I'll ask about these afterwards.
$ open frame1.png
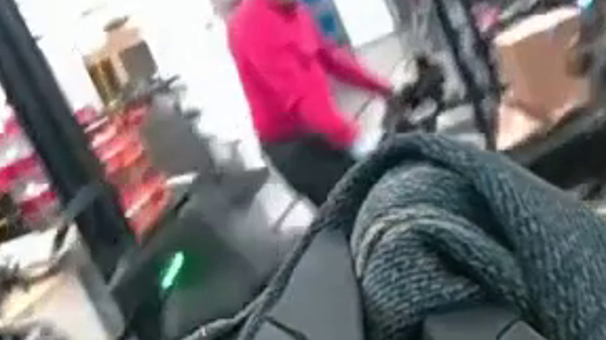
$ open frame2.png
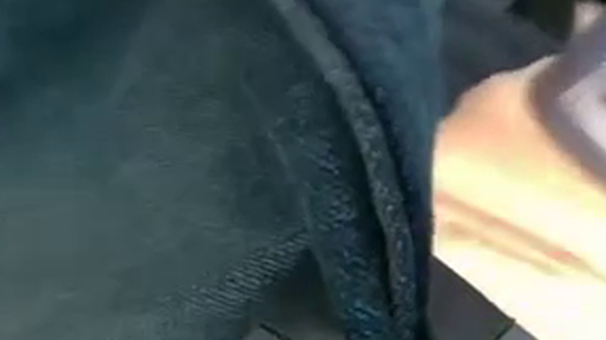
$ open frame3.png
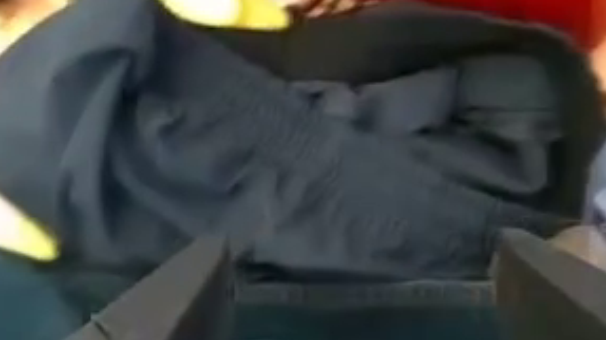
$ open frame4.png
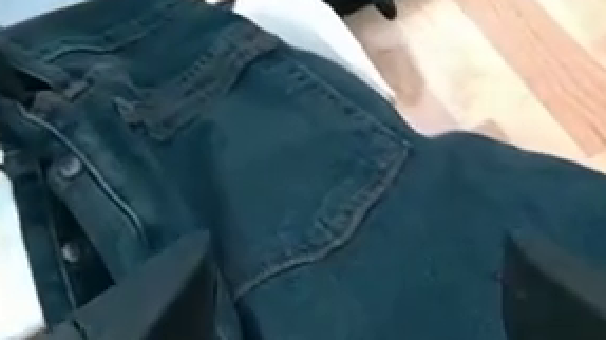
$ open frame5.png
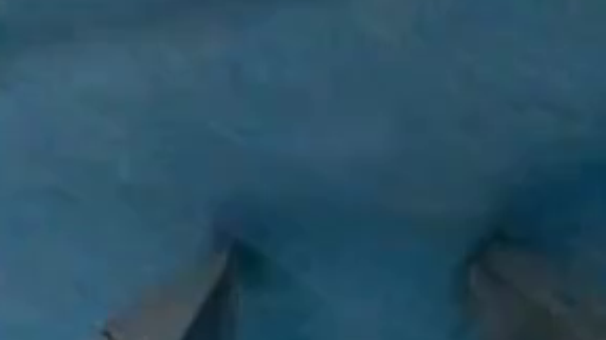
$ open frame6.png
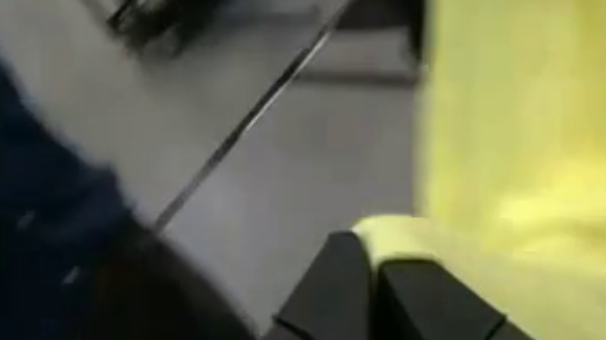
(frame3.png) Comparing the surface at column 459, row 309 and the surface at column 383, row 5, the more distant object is the surface at column 383, row 5.
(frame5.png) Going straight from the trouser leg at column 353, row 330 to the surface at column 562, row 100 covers 5.0cm.
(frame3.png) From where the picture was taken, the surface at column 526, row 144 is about 39.9cm away.
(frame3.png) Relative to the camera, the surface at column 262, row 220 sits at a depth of 40.7cm.
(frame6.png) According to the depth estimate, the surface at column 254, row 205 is 234.8cm from the camera.
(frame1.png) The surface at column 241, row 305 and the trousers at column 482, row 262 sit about 26.9cm from each other.
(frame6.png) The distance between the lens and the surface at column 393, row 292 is 8.5cm.
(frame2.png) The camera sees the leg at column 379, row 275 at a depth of 8.6cm.
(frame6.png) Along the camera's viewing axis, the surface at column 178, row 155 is 279.1cm out.
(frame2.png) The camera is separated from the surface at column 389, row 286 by 8.5cm.
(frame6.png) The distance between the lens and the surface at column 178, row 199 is 256.4cm.
